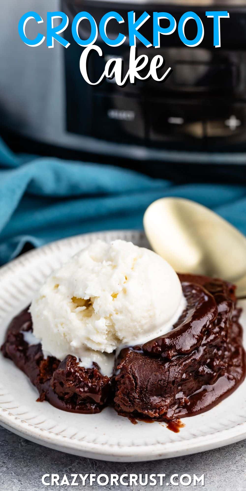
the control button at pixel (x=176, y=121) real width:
1 inch
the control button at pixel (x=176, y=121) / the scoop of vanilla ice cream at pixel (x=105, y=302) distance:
6 inches
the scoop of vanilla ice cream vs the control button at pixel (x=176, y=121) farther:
the control button
